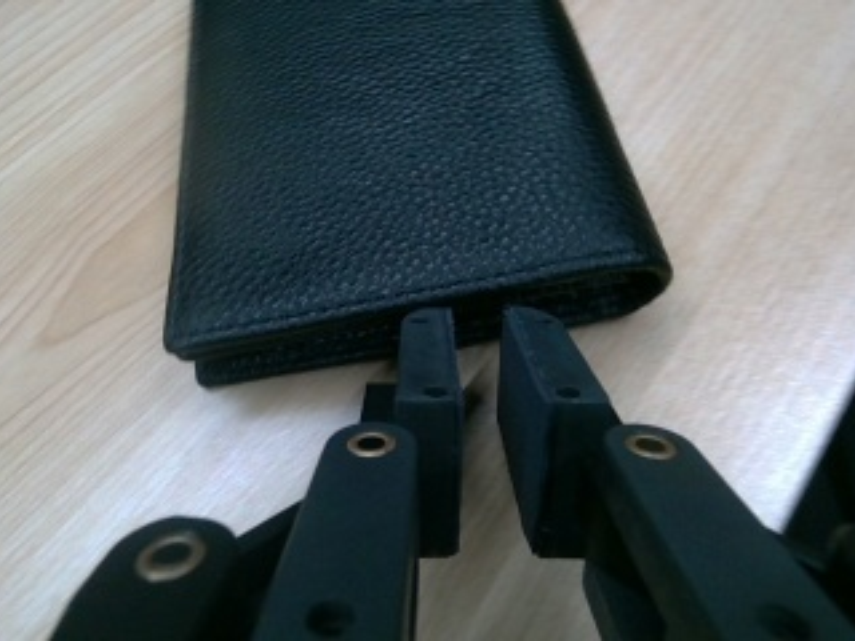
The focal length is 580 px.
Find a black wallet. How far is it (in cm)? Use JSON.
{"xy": [404, 174], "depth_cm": 10.4}
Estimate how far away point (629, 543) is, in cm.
6.1
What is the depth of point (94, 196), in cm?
14.8
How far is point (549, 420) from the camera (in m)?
0.073
